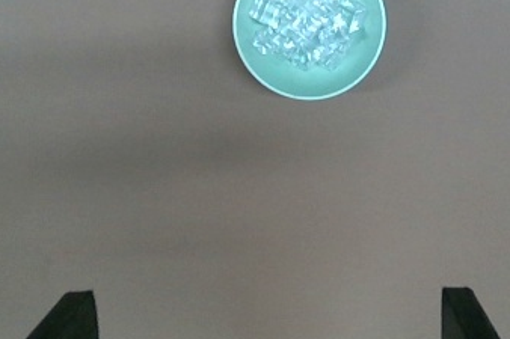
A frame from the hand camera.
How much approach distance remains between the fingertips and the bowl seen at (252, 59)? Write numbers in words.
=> Thirty-eight centimetres
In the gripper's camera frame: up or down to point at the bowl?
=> Up
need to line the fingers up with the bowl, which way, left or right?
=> Left
